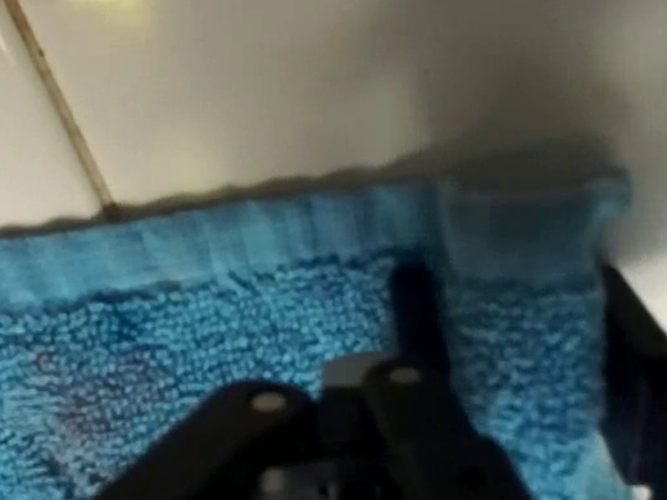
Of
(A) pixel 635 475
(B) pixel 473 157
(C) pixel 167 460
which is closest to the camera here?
(C) pixel 167 460

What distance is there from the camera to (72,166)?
0.167m

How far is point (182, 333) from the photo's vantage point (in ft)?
0.570

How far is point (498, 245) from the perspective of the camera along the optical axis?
0.515 ft

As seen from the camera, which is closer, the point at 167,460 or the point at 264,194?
the point at 167,460

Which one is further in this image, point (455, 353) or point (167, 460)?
point (455, 353)

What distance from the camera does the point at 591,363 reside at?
154mm

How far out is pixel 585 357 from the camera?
154mm

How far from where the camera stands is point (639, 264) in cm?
16.9

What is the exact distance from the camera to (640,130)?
161 mm

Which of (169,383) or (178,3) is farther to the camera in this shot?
(169,383)

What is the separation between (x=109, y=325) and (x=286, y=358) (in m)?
0.033

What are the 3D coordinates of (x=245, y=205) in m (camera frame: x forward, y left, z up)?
(0.168, 0.016, 0.008)

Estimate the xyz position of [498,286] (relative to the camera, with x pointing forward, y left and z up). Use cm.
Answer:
(15.5, -2.7, -0.6)

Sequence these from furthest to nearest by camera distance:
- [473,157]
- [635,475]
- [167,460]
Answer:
1. [473,157]
2. [635,475]
3. [167,460]

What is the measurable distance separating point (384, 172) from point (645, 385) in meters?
0.057

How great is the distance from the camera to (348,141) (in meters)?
0.163

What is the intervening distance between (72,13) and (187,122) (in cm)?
2.6

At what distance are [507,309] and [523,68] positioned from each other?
4.1cm

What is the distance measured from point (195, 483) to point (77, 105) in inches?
3.30

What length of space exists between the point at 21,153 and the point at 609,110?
0.103 metres

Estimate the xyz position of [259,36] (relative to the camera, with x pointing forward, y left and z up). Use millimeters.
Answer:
(158, 12, 36)

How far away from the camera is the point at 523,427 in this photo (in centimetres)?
15.5
